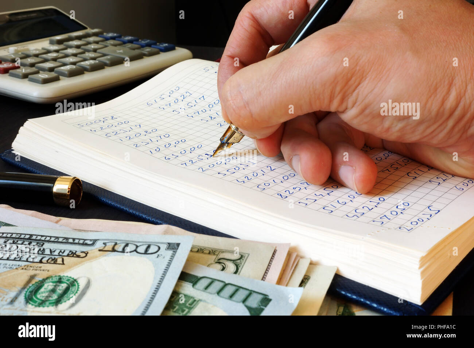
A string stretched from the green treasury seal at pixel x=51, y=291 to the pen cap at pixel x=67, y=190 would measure 3 inches.
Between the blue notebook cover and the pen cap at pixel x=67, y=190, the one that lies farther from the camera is the pen cap.
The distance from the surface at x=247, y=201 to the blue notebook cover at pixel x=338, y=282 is 2 inches.
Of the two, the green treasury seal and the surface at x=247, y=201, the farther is the surface at x=247, y=201.
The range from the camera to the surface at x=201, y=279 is 10 inches.
